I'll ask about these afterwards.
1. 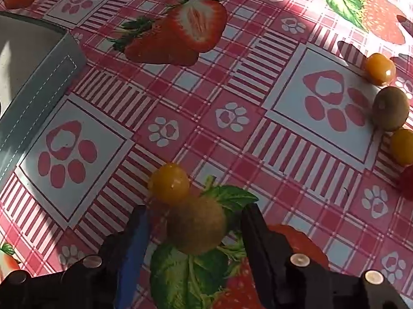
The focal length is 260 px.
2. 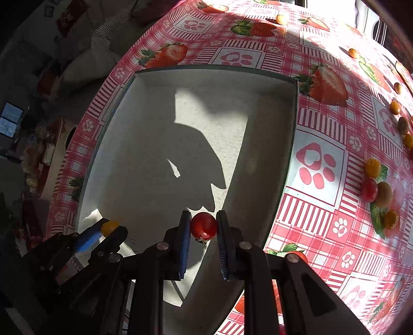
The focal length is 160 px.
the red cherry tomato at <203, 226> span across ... 2.1 cm
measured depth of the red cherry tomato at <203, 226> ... 10.9 cm
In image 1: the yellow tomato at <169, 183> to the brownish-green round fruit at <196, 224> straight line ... 2.3 cm
